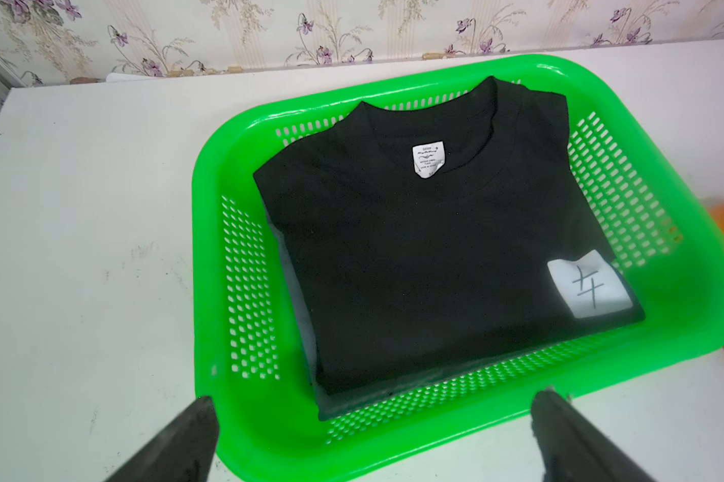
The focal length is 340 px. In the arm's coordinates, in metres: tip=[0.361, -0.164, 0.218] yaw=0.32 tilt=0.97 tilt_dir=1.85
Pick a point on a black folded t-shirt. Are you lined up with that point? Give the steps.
Black folded t-shirt: pixel (426, 257)
Going straight down, the gripper lands at: (365, 411)
Gap right in the picture ≈ 0.050 m
Gap up in the picture ≈ 0.109 m
Picture right, in the arm's axes = (cos(yaw), sin(yaw)) = (cos(0.32), sin(0.32)) = (0.949, 0.315)
Picture up, in the arm's axes = (-sin(yaw), cos(yaw)) = (-0.315, 0.949)
Move = gap right × picture right + gap up × picture up = 0.050 × (0.949, 0.315) + 0.109 × (-0.315, 0.949) = (0.013, 0.119) m
Goal = tip + move = (0.361, -0.164) + (0.013, 0.119) = (0.374, -0.045) m
Length of the move = √(0.013² + 0.119²) = 0.120 m
Lined up (within 0.02 m)? 0.120 ≥ 0.02, so no
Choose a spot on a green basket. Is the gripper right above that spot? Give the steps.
Green basket: pixel (691, 284)
Going straight down, the gripper lands at: (365, 411)
Gap right in the picture ≈ 0.240 m
Gap up in the picture ≈ 0.078 m
Picture right, in the arm's axes = (cos(yaw), sin(yaw)) = (cos(0.32), sin(0.32)) = (0.949, 0.315)
Picture up, in the arm's axes = (-sin(yaw), cos(yaw)) = (-0.315, 0.949)
Move = gap right × picture right + gap up × picture up = 0.240 × (0.949, 0.315) + 0.078 × (-0.315, 0.949) = (0.203, 0.150) m
Goal = tip + move = (0.361, -0.164) + (0.203, 0.150) = (0.564, -0.014) m
Length of the move = √(0.203² + 0.150²) = 0.252 m
Lined up (within 0.02 m)? 0.252 ≥ 0.02, so no
